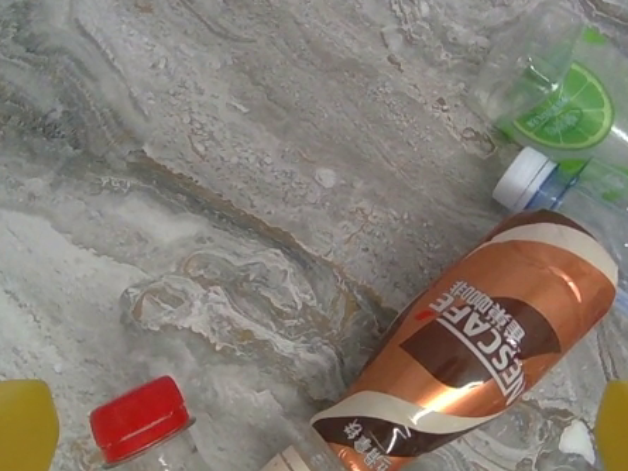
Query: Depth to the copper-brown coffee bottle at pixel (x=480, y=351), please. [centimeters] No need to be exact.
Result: About 21 centimeters.
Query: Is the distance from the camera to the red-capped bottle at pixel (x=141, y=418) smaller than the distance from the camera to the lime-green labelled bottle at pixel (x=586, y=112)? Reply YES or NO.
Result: YES
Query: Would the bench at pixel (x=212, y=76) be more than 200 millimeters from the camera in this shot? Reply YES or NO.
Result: YES
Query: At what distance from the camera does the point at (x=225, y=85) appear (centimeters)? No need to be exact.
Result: The camera is 26 centimeters from the point at (x=225, y=85).
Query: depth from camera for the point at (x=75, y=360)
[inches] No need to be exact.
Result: 9 inches, roughly.
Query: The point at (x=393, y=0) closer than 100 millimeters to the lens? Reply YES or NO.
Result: NO
